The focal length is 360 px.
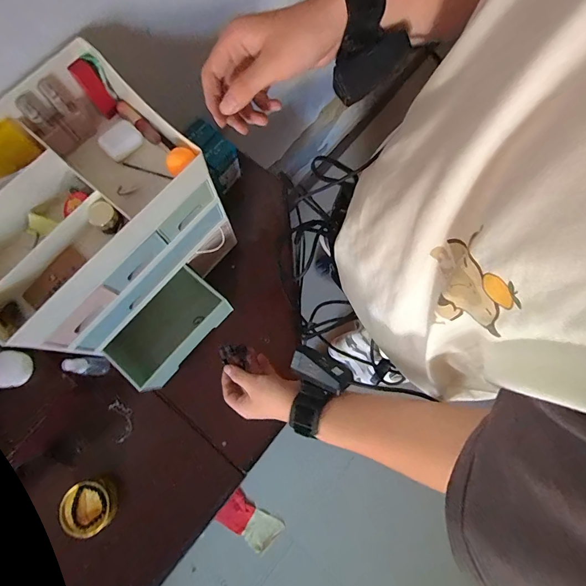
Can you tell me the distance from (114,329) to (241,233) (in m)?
0.306

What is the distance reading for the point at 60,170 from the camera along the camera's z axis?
0.442m

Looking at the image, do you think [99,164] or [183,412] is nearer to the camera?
[99,164]

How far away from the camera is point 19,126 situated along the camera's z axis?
0.433 m

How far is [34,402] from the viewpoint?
0.614 metres

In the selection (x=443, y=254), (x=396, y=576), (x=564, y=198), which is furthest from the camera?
(x=396, y=576)

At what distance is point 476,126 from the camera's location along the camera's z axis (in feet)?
0.699

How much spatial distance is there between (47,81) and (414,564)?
4.978 ft

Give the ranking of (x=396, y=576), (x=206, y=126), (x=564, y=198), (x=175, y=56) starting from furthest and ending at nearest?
(x=396, y=576), (x=206, y=126), (x=175, y=56), (x=564, y=198)

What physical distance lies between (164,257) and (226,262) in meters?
0.198

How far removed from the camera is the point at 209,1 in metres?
0.564

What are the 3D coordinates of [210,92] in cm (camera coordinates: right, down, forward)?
(-7.4, -17.9, 32.1)

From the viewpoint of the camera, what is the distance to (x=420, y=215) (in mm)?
287

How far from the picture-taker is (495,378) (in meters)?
0.270

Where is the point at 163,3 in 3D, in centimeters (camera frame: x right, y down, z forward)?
(-19.0, -42.5, 52.4)

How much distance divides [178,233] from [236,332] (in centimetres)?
28.3

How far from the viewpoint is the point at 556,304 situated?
176mm

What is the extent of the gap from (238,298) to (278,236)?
0.517 ft

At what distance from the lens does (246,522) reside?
1201mm

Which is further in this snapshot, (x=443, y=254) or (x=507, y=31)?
(x=443, y=254)

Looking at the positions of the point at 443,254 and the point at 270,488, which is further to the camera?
the point at 270,488

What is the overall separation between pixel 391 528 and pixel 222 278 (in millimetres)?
1235

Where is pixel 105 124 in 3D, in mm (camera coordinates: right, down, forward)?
(-266, -240, 508)
